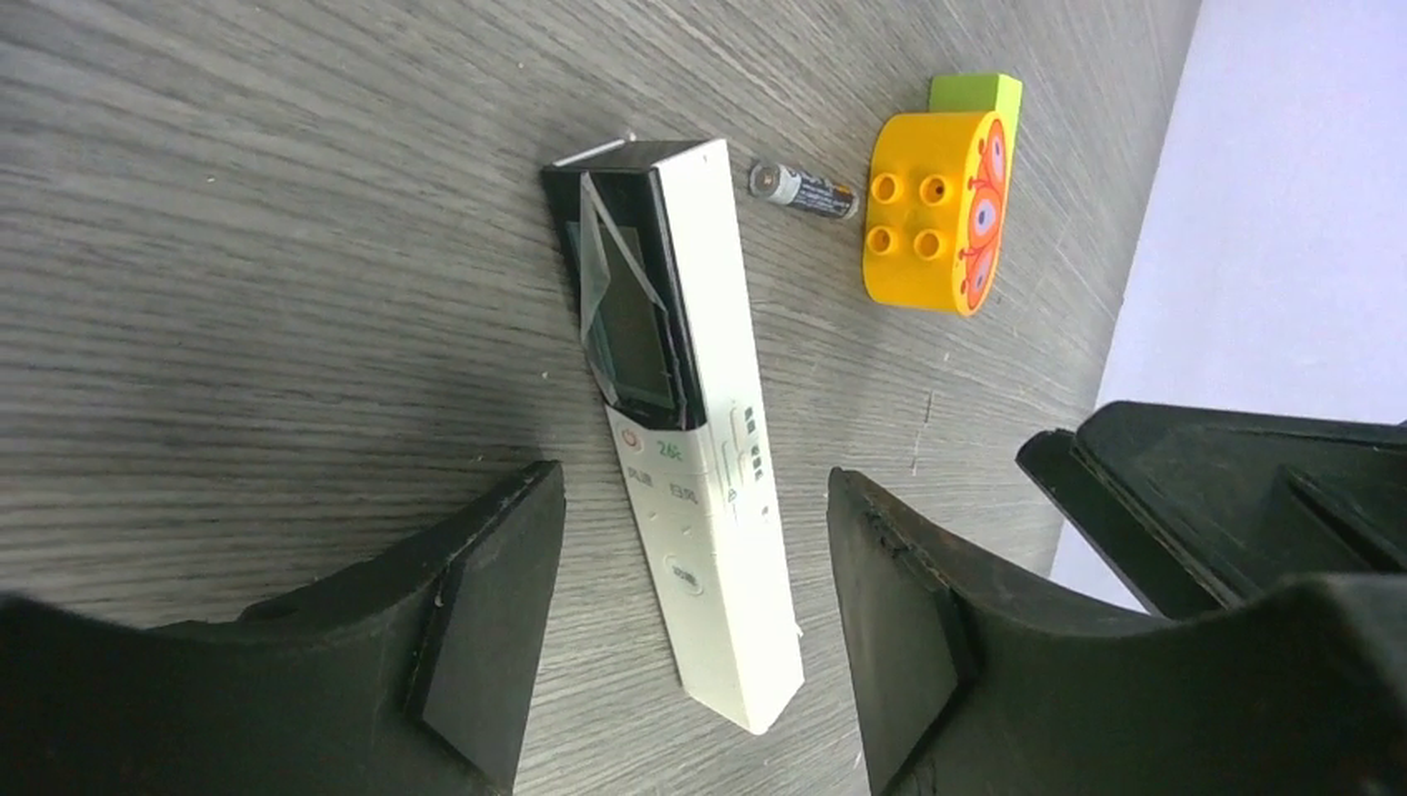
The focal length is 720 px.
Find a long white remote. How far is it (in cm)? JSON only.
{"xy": [642, 191], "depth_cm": 12.0}
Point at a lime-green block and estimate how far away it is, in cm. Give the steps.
Location: (964, 92)
Opposite edges: (933, 78), (1017, 113)
Size in pixels = √((1017 - 933)² + (113 - 78)²) = 91 px
Real size ≈ 3.2 cm
Distance from the camera = focal length × real size / size in pixels = 720 × 3.2 / 91 = 25.3 cm
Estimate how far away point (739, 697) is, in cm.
18.4
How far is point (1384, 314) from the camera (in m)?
0.525
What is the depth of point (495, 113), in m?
0.125
